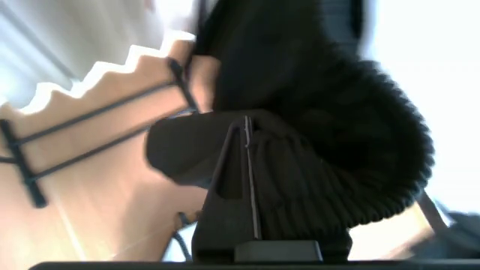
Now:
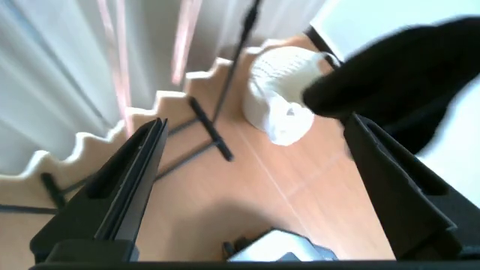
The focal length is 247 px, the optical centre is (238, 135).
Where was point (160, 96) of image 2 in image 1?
[137, 53]
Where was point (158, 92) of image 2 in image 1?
[133, 47]
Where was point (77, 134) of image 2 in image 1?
[40, 84]
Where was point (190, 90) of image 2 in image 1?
[172, 51]
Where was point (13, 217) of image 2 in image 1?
out of view
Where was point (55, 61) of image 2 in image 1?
out of view
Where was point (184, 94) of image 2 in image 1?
[165, 54]
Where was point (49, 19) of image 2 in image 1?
out of view
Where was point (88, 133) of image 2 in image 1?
[53, 83]
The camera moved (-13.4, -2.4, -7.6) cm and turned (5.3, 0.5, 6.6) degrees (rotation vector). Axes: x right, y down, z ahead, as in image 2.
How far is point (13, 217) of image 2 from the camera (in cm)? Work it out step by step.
Same point in image 1: out of view, so can't triangulate
Depth by eye ≈ 102.5 cm
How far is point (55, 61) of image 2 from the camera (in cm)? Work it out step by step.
Same point in image 1: out of view, so can't triangulate
Depth by eye ≈ 65.5 cm
